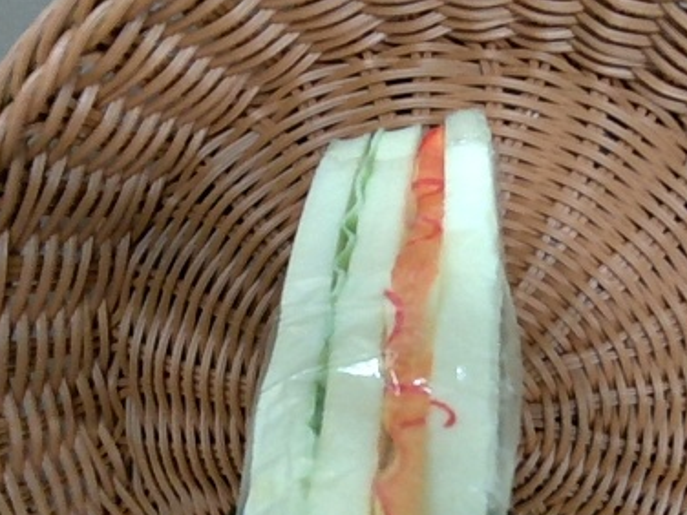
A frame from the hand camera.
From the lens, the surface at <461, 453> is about 130 millimeters away.
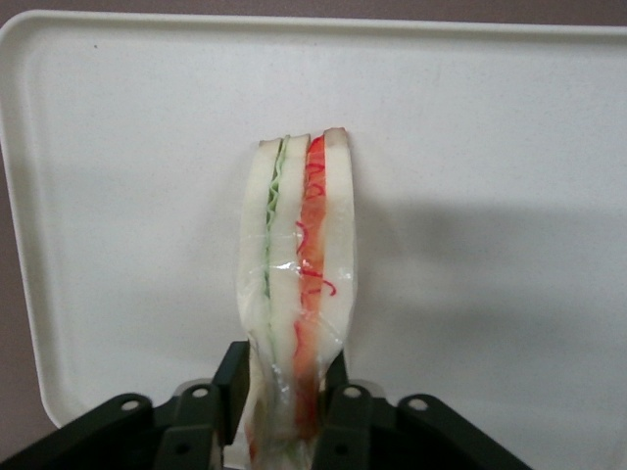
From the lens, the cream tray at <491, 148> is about 188 millimeters away.
